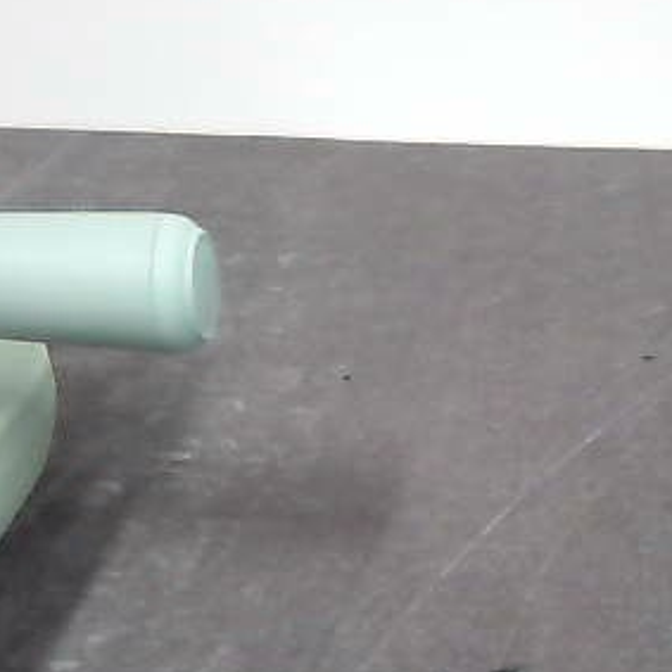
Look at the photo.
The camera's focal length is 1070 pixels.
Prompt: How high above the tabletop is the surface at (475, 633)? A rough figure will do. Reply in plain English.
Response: Its height is 0 cm.

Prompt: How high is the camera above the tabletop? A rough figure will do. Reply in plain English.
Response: The camera is at 21 cm.

